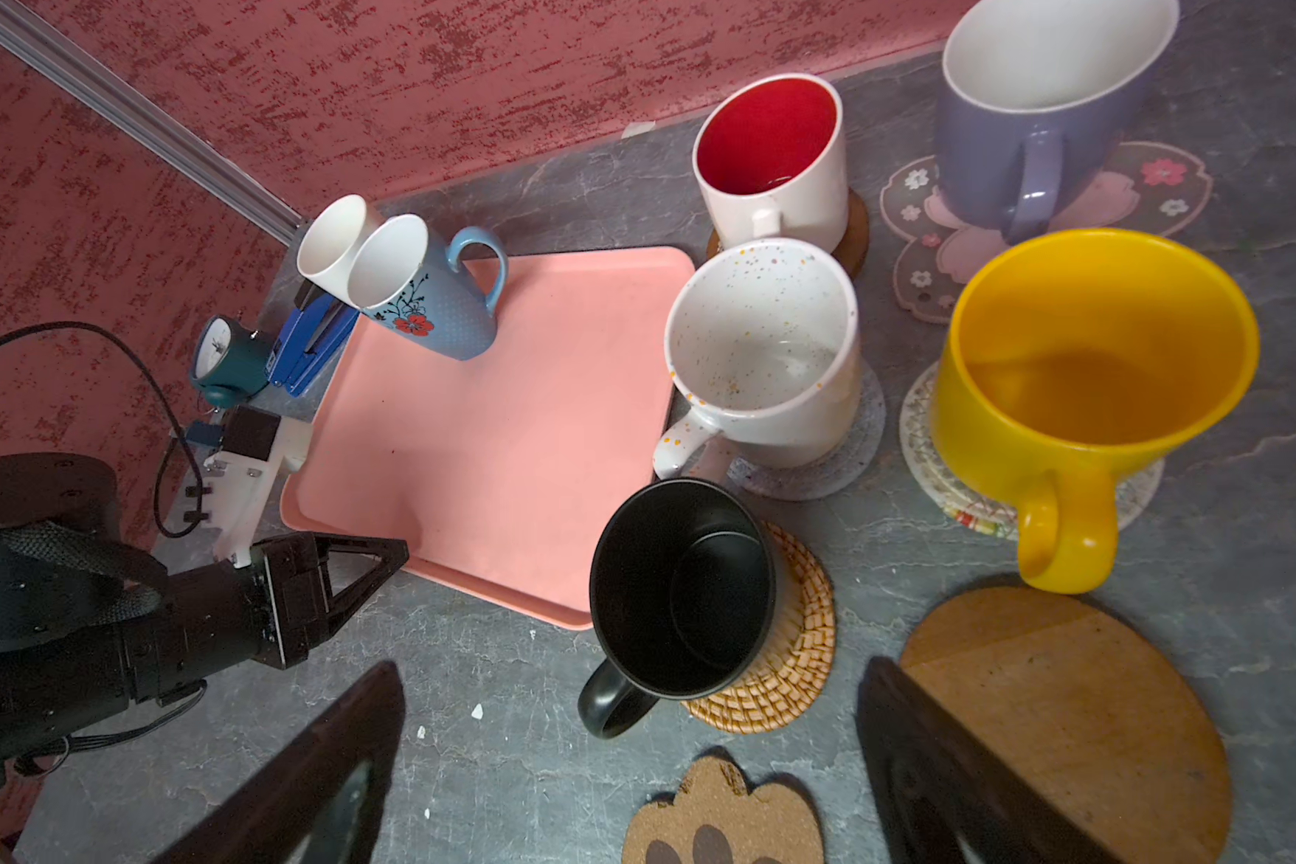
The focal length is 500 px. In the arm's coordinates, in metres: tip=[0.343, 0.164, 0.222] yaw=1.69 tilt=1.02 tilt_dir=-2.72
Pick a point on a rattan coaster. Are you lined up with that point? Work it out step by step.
Rattan coaster: pixel (761, 705)
Spot straight below the gripper: (788, 686)
Offset right in the picture ≈ -0.015 m
Offset up in the picture ≈ -0.008 m
Picture right, in the arm's axes = (cos(yaw), sin(yaw)) = (cos(1.69), sin(1.69)) = (-0.119, 0.993)
Picture up, in the arm's axes = (-sin(yaw), cos(yaw)) = (-0.993, -0.119)
Move = offset right × picture right + offset up × picture up = -0.015 × (-0.119, 0.993) + (-0.008) × (-0.993, -0.119) = (0.010, -0.014) m
Goal = tip + move = (0.343, 0.164) + (0.010, -0.014) = (0.353, 0.150) m
Length of the move = √(0.010² + (-0.014)²) = 0.017 m
Lined up (within 0.02 m)? 0.017 < 0.02, so yes
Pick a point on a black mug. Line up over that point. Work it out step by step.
Black mug: pixel (698, 607)
Spot straight below the gripper: (788, 686)
Offset right in the picture ≈ -0.043 m
Offset up in the picture ≈ 0.037 m
Picture right, in the arm's axes = (cos(yaw), sin(yaw)) = (cos(1.69), sin(1.69)) = (-0.119, 0.993)
Picture up, in the arm's axes = (-sin(yaw), cos(yaw)) = (-0.993, -0.119)
Move = offset right × picture right + offset up × picture up = -0.043 × (-0.119, 0.993) + 0.037 × (-0.993, -0.119) = (-0.032, -0.047) m
Goal = tip + move = (0.343, 0.164) + (-0.032, -0.047) = (0.311, 0.117) m
Length of the move = √((-0.032)² + (-0.047)²) = 0.057 m
Lined up to begin with (within 0.02 m)? 0.057 ≥ 0.02, so no
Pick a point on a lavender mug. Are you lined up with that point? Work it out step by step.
Lavender mug: pixel (1052, 54)
Spot straight below the gripper: (788, 686)
Offset right in the picture ≈ 0.191 m
Offset up in the picture ≈ 0.277 m
Picture right, in the arm's axes = (cos(yaw), sin(yaw)) = (cos(1.69), sin(1.69)) = (-0.119, 0.993)
Picture up, in the arm's axes = (-sin(yaw), cos(yaw)) = (-0.993, -0.119)
Move = offset right × picture right + offset up × picture up = 0.191 × (-0.119, 0.993) + 0.277 × (-0.993, -0.119) = (-0.298, 0.157) m
Goal = tip + move = (0.343, 0.164) + (-0.298, 0.157) = (0.045, 0.321) m
Length of the move = √((-0.298)² + 0.157²) = 0.337 m
Lined up (within 0.02 m)? 0.337 ≥ 0.02, so no
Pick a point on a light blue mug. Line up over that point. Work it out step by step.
Light blue mug: pixel (412, 287)
Spot straight below the gripper: (788, 686)
Offset right in the picture ≈ -0.212 m
Offset up in the picture ≈ 0.245 m
Picture right, in the arm's axes = (cos(yaw), sin(yaw)) = (cos(1.69), sin(1.69)) = (-0.119, 0.993)
Picture up, in the arm's axes = (-sin(yaw), cos(yaw)) = (-0.993, -0.119)
Move = offset right × picture right + offset up × picture up = -0.212 × (-0.119, 0.993) + 0.245 × (-0.993, -0.119) = (-0.218, -0.240) m
Goal = tip + move = (0.343, 0.164) + (-0.218, -0.240) = (0.125, -0.076) m
Length of the move = √((-0.218)² + (-0.240)²) = 0.324 m
Lined up to begin with (within 0.02 m)? 0.324 ≥ 0.02, so no
